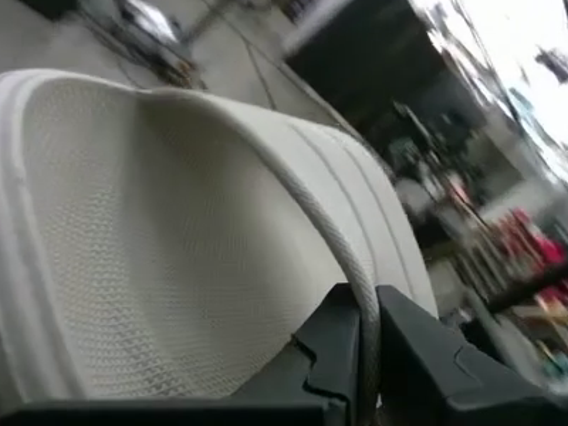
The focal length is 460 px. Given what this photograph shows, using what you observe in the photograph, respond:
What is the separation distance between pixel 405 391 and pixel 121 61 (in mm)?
2972

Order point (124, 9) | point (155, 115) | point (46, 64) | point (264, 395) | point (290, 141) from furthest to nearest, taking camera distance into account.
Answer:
point (124, 9) → point (46, 64) → point (155, 115) → point (290, 141) → point (264, 395)

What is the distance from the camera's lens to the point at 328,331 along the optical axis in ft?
0.257

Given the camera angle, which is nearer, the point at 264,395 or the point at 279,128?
the point at 264,395

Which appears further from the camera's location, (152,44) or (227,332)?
(152,44)

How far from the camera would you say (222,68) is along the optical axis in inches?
149.08

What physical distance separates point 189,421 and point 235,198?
0.452 ft

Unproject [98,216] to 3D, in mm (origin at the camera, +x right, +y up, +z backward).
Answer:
(-57, -1, -148)

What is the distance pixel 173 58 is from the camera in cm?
307.2

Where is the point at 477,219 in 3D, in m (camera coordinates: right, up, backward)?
(2.039, -0.067, -4.684)

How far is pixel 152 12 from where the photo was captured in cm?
310.8

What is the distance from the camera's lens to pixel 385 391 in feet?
0.272

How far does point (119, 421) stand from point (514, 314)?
1.115 meters

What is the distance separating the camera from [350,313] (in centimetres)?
8.7

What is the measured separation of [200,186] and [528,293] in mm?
932

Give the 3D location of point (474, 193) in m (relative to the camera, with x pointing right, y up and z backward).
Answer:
(2.015, 0.202, -4.706)

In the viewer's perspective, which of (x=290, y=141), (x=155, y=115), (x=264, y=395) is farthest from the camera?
(x=155, y=115)

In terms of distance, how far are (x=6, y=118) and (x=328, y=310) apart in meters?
0.082

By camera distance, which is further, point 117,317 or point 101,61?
point 101,61

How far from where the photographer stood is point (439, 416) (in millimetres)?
56

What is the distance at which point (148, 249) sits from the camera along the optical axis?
158 mm

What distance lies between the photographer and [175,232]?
0.165 m
